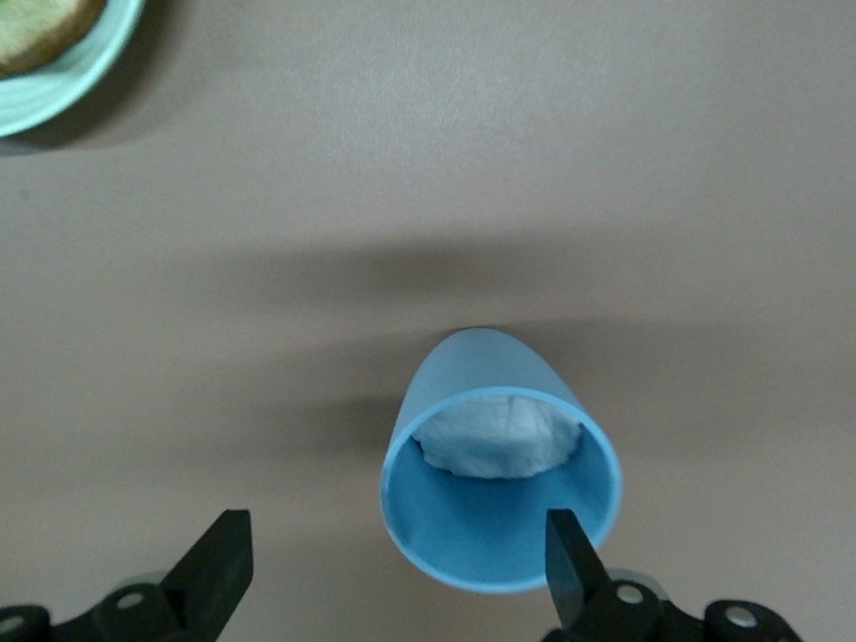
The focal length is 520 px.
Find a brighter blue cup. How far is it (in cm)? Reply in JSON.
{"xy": [471, 531], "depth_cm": 21.7}
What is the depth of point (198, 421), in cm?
28.3
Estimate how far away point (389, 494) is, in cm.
18.6
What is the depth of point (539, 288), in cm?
25.9
